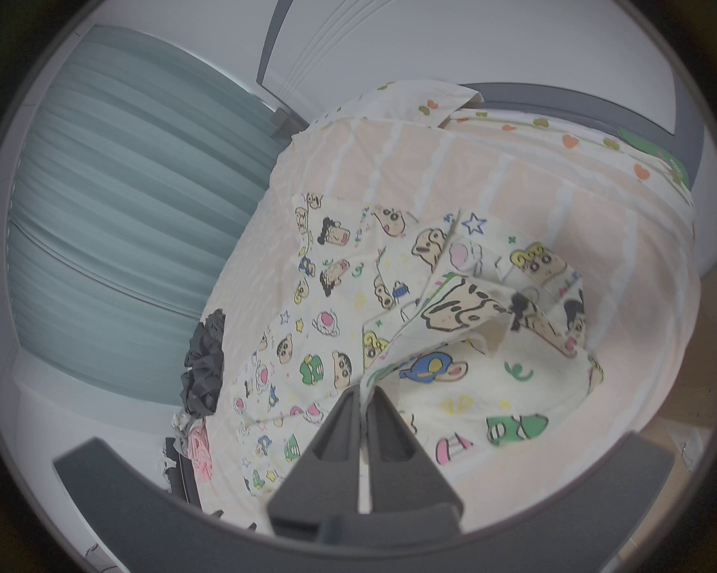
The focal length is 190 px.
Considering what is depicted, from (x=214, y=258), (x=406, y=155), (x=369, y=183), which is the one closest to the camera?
(x=406, y=155)

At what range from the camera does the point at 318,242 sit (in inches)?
12.08

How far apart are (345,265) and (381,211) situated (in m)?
0.09

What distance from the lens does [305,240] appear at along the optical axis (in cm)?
35.5

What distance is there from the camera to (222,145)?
0.96 m

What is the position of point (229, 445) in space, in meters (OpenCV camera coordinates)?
(-0.366, 0.451, 0.386)

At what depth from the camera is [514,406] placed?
0.323ft

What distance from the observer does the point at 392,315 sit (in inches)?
8.23

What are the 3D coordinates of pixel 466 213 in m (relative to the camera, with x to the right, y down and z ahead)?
(0.117, -0.078, 0.183)

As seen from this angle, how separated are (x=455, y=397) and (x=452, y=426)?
2.1 centimetres

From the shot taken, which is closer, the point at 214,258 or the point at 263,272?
the point at 263,272

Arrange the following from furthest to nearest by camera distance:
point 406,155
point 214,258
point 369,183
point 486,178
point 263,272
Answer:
point 214,258 → point 263,272 → point 369,183 → point 406,155 → point 486,178

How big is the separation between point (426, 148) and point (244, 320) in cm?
61.6

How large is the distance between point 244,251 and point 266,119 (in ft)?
3.44

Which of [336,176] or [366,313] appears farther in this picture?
[336,176]

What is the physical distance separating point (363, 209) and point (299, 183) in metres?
0.18

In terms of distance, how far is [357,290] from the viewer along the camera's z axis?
25.3 cm

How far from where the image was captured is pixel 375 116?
10.57 inches

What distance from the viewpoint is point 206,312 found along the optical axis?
109.1 cm

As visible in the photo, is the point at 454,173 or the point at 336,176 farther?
the point at 336,176

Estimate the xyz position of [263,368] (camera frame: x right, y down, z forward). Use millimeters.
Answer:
(-190, 164, 350)

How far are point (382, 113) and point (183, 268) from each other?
1653 mm

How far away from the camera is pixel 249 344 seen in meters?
0.45
